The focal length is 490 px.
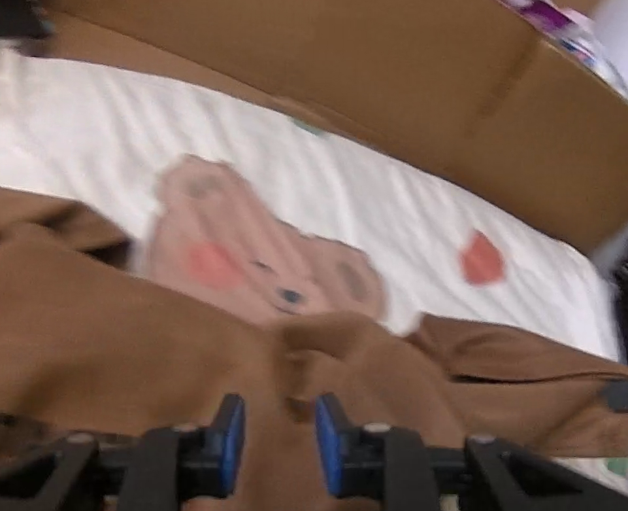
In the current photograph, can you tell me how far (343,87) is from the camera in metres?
0.518

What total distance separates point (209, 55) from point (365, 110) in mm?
194

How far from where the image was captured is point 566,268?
0.501 meters

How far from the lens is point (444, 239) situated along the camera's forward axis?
1.514 feet

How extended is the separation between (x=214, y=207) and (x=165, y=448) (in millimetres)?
295

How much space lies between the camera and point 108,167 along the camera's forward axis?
347 mm

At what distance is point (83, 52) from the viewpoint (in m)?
0.472

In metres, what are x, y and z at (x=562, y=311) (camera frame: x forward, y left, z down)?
(0.466, -0.266, 0.055)

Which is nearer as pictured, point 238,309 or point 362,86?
point 238,309

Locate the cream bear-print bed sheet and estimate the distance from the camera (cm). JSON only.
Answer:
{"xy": [153, 125], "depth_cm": 39.5}

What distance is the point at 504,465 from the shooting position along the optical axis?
3.02 inches

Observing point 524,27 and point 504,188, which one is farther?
point 504,188

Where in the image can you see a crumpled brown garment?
(55,328)

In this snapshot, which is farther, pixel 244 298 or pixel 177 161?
pixel 177 161

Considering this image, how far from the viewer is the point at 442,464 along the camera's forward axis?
0.085 meters

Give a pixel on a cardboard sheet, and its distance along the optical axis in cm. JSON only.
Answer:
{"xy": [317, 20], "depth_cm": 47.5}

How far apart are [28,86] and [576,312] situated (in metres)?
0.590

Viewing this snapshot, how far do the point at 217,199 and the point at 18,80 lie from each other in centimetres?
22.9

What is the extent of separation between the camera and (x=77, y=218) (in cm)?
25.9

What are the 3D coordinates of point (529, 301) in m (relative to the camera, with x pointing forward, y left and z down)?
(0.458, -0.221, 0.044)
